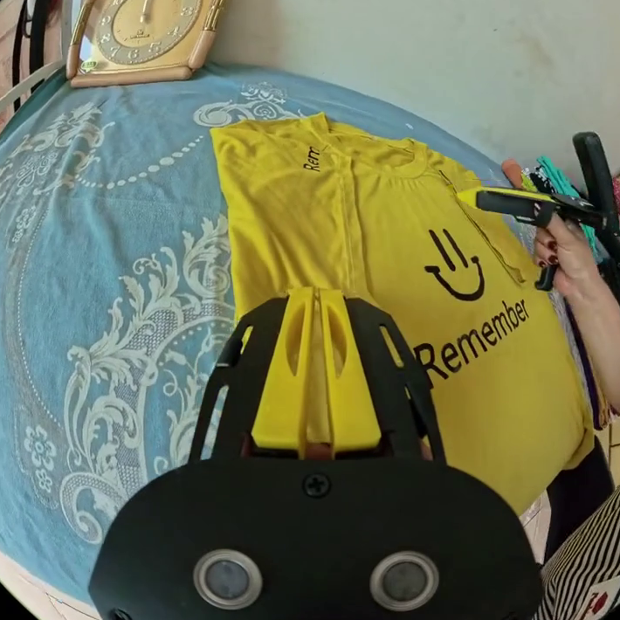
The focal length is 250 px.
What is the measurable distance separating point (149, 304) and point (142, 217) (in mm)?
122

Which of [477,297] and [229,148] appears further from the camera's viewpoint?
[477,297]

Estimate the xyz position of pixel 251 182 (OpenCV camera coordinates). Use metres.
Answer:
(-0.081, -0.172, 0.298)

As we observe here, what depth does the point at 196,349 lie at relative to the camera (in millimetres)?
222

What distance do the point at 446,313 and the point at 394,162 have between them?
350 millimetres

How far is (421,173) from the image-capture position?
47.1 cm

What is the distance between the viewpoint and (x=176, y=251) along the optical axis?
0.832 feet

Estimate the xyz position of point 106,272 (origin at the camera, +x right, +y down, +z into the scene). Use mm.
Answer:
(-229, -40, 218)

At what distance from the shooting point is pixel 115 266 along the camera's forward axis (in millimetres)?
224

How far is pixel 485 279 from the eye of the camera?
15.46 inches

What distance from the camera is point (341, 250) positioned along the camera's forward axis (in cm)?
30.8

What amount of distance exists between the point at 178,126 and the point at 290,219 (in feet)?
1.04

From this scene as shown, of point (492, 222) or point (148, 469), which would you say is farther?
point (492, 222)

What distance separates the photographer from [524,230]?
60.4 cm

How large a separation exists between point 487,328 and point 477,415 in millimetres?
149

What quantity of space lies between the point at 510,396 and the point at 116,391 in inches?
20.98

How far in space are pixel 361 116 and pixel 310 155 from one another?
0.32 m

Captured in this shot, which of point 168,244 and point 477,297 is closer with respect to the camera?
point 168,244

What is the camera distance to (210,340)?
0.23 metres

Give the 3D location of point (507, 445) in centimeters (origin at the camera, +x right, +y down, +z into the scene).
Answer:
(30.9, 22.0, 27.4)

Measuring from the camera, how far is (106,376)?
184 millimetres

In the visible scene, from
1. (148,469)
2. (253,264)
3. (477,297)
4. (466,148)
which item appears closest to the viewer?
(148,469)

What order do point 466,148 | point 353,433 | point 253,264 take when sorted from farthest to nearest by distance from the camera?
point 466,148, point 253,264, point 353,433
